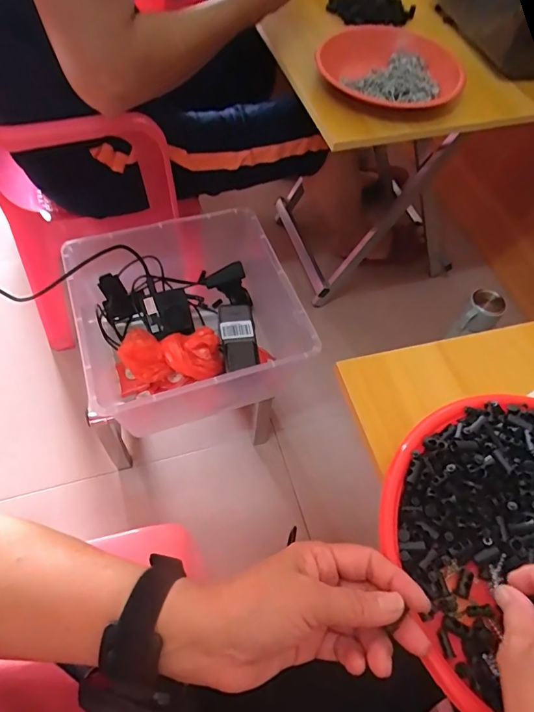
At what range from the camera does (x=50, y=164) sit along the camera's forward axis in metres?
0.641

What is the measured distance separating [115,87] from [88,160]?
0.578ft

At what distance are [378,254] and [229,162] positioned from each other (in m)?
0.590

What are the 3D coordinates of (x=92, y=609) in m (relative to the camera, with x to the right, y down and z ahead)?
(-0.100, 0.145, 0.261)

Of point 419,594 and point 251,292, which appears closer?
point 419,594

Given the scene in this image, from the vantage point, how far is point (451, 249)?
51.25 inches

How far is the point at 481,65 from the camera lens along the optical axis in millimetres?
699

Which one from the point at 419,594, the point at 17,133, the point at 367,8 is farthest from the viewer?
the point at 367,8

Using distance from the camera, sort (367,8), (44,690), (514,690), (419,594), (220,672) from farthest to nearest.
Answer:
(367,8) → (44,690) → (419,594) → (220,672) → (514,690)

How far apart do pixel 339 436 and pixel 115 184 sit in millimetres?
634

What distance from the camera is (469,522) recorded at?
0.329 meters

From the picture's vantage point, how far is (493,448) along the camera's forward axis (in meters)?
0.348

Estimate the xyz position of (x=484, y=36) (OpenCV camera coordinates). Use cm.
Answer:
(31.0, -45.4, 64.9)

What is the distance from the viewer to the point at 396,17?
760 millimetres

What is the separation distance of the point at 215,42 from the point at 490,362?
0.506 m

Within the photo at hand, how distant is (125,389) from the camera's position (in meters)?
0.713

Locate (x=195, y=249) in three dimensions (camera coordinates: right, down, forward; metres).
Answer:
(-0.126, -0.189, 0.807)

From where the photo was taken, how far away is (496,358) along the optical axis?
44.8 centimetres

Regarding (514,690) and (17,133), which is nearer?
(514,690)

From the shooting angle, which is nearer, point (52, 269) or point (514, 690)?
point (514, 690)

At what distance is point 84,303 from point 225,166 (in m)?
0.319

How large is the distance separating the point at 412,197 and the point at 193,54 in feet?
1.688

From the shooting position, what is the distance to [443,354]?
439 millimetres
